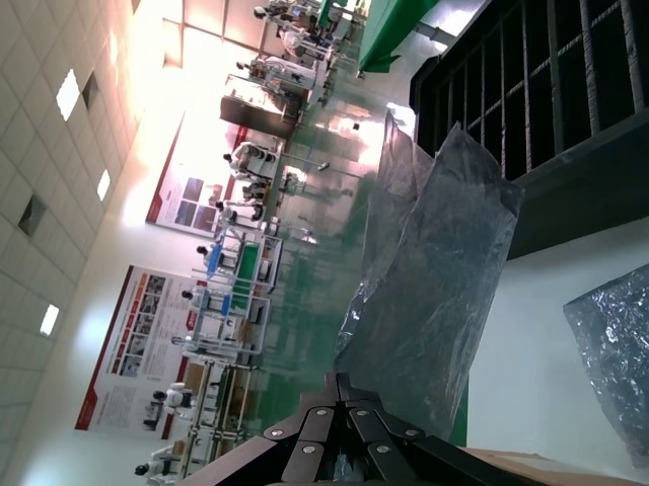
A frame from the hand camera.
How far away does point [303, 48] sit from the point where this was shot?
Looks like 598.2 centimeters.

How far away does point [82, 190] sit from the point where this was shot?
Looks like 585.5 centimeters.

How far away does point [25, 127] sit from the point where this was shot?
Looks like 424.4 centimeters.

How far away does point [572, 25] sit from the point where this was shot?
Looks like 42.7 centimeters.

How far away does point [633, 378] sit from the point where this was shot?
Looks like 38.1 centimeters.

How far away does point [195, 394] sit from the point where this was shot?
Looks like 610.7 centimeters.

